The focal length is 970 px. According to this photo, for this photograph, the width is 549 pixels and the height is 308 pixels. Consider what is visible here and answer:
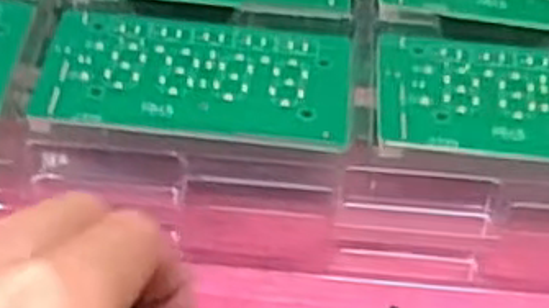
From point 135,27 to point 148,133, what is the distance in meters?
0.055

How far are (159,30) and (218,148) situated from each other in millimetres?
61

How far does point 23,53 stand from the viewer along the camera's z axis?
34.1 cm

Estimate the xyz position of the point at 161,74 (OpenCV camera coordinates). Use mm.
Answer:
(-40, -28, 339)

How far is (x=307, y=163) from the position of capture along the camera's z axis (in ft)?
1.043

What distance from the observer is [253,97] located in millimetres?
335

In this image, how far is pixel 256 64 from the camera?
13.64 inches

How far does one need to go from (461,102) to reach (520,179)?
3.4cm

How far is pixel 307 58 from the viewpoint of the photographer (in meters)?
0.351

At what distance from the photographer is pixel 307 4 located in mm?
370

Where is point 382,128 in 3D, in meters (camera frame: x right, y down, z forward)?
(0.036, -0.008, 0.323)

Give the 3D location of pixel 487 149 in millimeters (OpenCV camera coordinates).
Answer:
(69, -1, 319)

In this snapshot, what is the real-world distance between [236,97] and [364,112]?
0.044m

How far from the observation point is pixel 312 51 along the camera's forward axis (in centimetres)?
35.2

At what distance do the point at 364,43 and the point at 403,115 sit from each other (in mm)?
38

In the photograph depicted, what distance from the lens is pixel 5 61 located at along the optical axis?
0.339 meters

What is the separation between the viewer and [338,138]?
0.323m

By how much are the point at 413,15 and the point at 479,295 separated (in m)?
0.109
